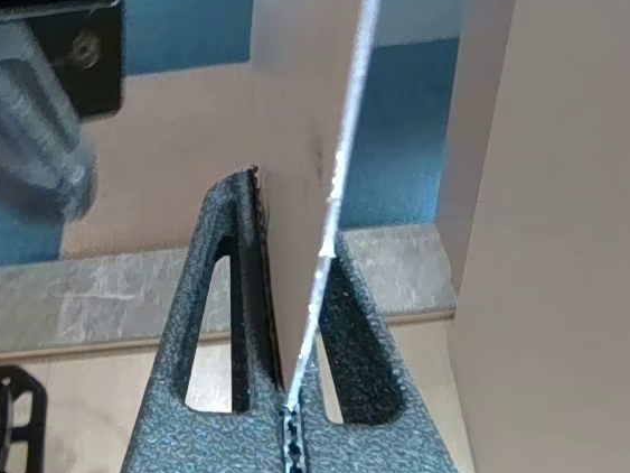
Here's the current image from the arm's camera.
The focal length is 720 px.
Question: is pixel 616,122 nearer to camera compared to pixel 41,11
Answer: No

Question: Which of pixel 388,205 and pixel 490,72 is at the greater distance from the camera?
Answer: Pixel 388,205

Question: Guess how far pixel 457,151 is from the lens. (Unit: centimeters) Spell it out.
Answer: One hundred twenty-nine centimetres

